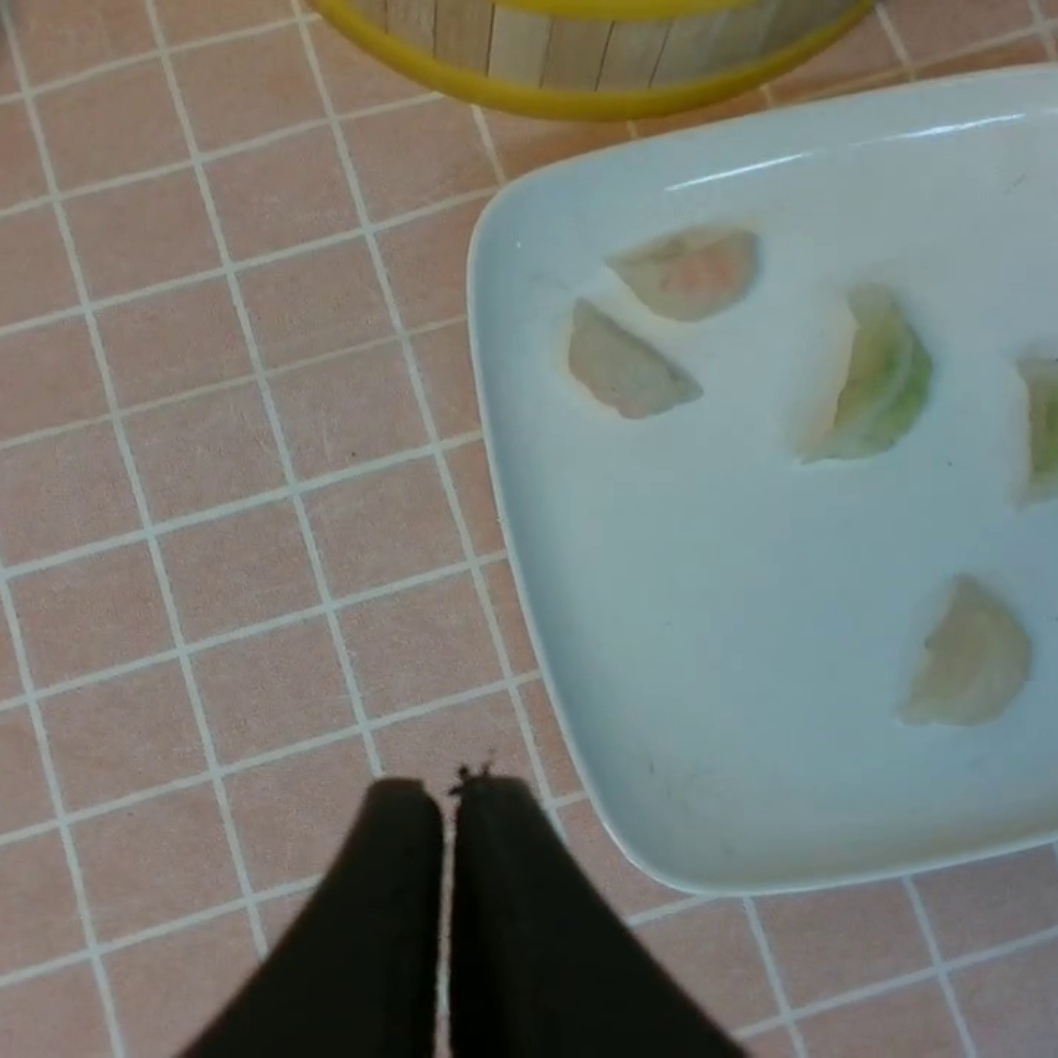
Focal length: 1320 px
Query: What is the distance between the camera and the small whitish dumpling at (626, 372)? Tell me briefly.
Result: The camera is 41.9 cm from the small whitish dumpling at (626, 372).
Query: What is the distance between the camera and the plate at (731, 567)? Tell me briefly.
Result: The camera is 41.3 cm from the plate at (731, 567).
Query: What does the small whitish dumpling at (626, 372) measure across? Tell me briefly.
Result: The small whitish dumpling at (626, 372): about 2.3 cm.
Query: What's the span of the small whitish dumpling at (626, 372) along its longest direction? Tell me briefly.
Result: Somewhere around 3.9 cm.
